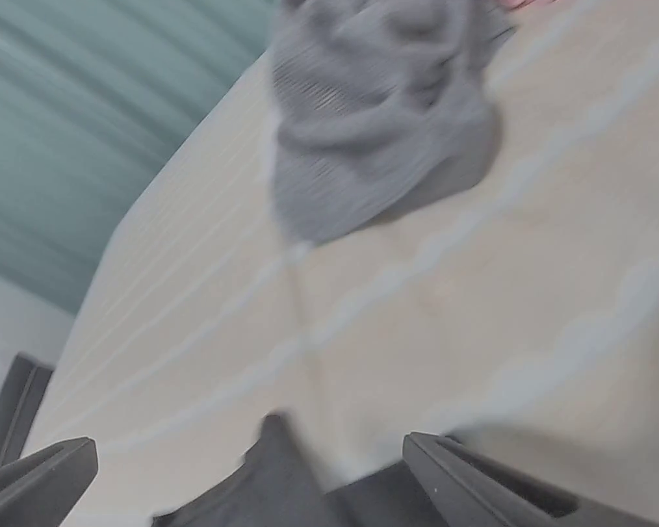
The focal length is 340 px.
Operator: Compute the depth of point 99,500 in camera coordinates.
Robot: approximately 241 millimeters
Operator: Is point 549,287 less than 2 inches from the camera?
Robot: no
